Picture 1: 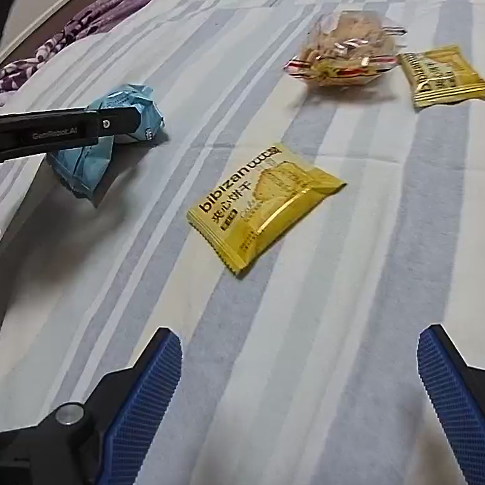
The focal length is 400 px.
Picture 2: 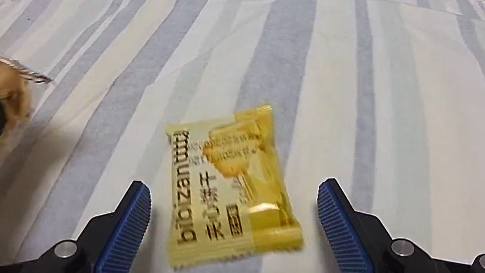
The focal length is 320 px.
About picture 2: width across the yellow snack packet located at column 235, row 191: 47 millimetres
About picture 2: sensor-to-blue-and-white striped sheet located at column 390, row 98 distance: 166 millimetres
